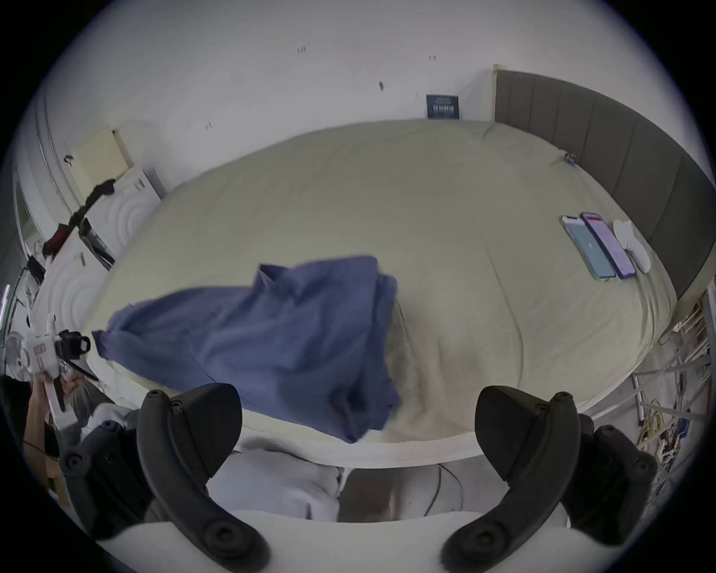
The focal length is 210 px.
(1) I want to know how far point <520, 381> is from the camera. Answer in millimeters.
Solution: Around 154 millimeters
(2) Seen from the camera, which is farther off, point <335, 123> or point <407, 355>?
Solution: Point <335, 123>
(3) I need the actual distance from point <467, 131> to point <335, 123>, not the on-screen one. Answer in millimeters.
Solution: Around 694 millimeters
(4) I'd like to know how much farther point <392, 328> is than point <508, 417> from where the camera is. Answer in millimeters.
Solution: Around 154 millimeters
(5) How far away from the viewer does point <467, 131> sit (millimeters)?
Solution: Around 515 millimeters
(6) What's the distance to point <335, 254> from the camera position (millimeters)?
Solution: Around 291 millimeters
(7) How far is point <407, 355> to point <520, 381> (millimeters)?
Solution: Around 121 millimeters
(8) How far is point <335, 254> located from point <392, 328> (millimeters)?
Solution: Around 134 millimeters
